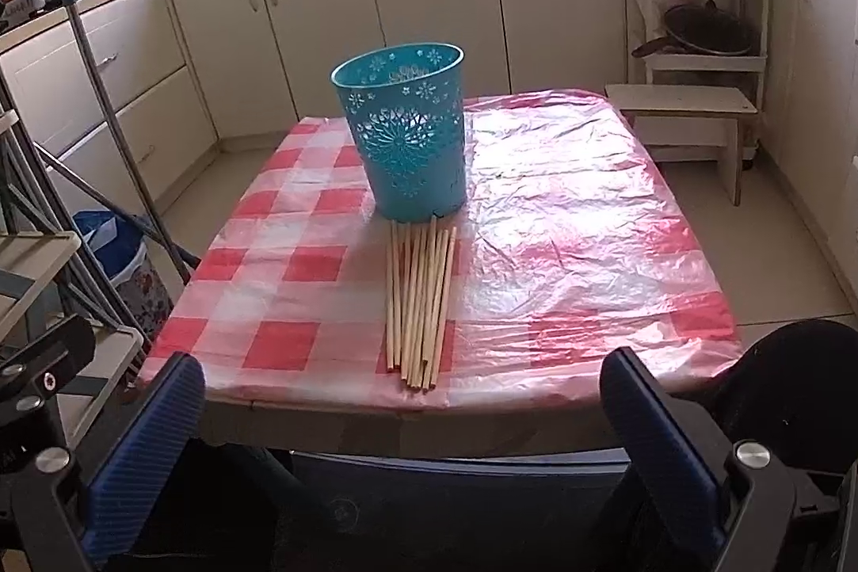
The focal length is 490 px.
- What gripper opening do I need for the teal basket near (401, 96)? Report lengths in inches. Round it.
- 4 in, roughly.
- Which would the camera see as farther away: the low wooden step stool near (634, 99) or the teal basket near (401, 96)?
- I'd go with the low wooden step stool.
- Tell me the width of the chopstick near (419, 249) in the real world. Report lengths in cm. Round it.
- Roughly 5 cm.
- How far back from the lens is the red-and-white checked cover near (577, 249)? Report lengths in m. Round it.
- About 0.43 m from the camera.
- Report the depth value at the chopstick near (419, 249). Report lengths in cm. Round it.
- The depth is 47 cm.
